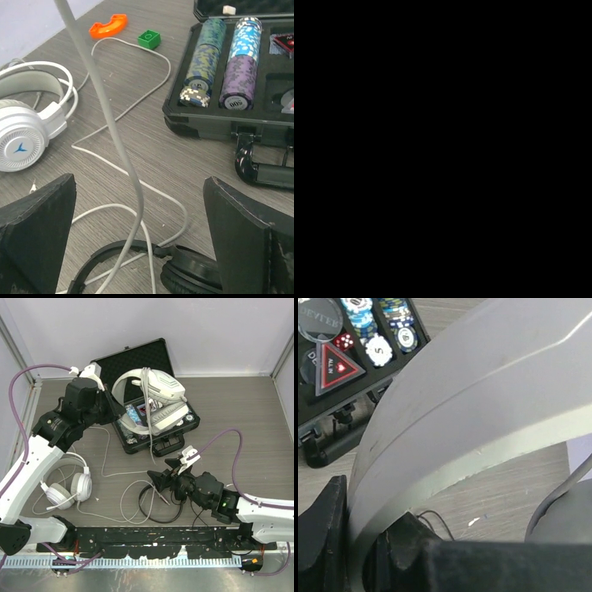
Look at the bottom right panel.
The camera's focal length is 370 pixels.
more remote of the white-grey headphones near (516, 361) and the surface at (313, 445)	the surface at (313, 445)
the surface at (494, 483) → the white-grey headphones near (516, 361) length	23.6 inches
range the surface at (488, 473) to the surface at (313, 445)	13.2 inches
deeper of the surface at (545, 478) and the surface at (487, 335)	the surface at (545, 478)
